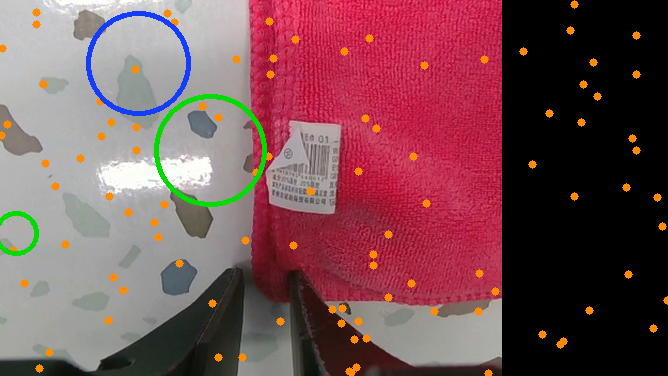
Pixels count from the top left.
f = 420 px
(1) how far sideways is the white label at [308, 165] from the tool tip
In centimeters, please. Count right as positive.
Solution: 1.5
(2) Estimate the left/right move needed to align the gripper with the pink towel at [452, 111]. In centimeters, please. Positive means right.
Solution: 5.9
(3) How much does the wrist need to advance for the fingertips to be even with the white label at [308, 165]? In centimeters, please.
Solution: 1.6
